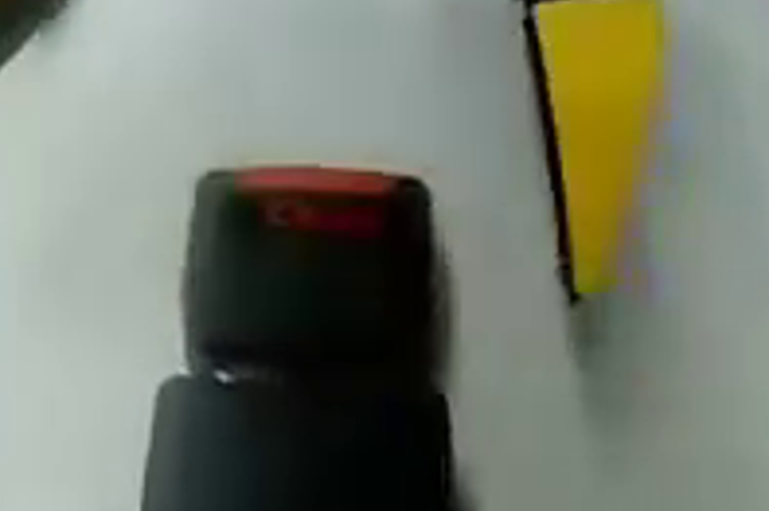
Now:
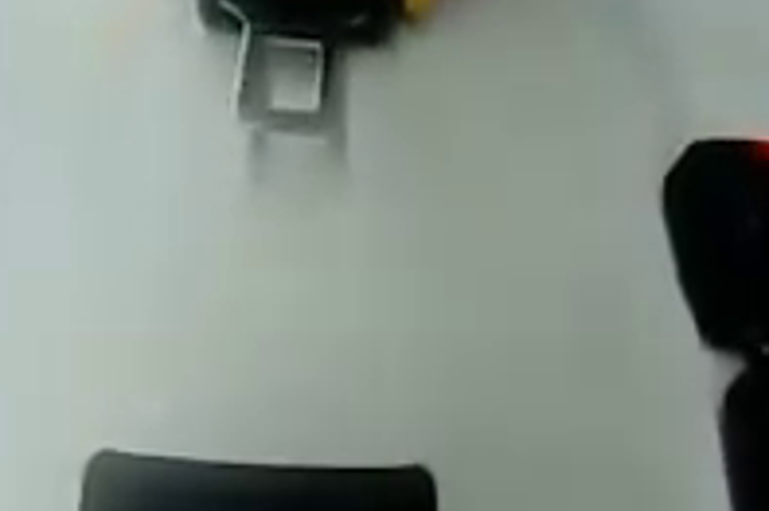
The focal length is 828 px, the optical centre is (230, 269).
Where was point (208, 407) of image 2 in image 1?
out of view
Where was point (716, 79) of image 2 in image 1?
[364, 107]
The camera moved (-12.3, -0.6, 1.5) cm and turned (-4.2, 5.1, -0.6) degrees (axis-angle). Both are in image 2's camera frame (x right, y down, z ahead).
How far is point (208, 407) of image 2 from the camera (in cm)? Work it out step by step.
Match in image 1: out of view, so can't triangulate
Depth ≈ 15.2 cm
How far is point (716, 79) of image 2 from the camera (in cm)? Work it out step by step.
Match in image 1: (364, 107)
Lens distortion: too large to triangulate
Depth ≈ 20.5 cm
